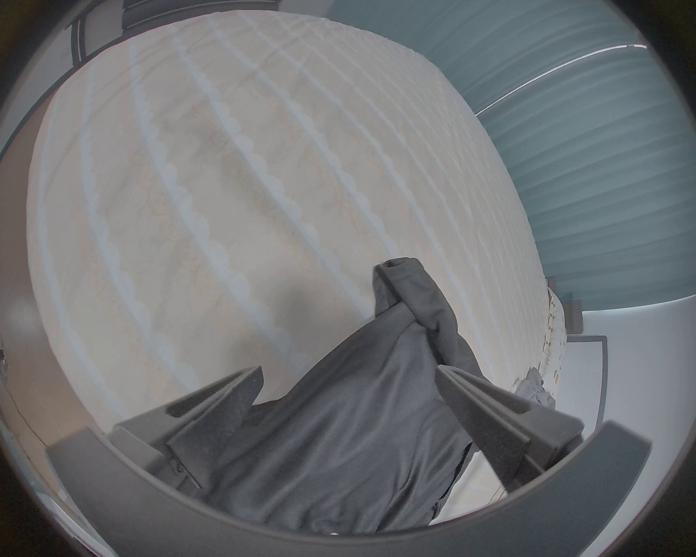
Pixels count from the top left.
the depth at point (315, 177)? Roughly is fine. 7 inches
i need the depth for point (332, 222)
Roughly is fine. 7 inches
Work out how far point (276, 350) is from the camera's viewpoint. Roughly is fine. 5 inches
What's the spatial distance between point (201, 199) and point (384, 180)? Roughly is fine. 8 inches
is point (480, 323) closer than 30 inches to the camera yes
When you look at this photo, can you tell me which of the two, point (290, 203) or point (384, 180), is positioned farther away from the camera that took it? point (384, 180)
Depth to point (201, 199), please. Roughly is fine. 5 inches
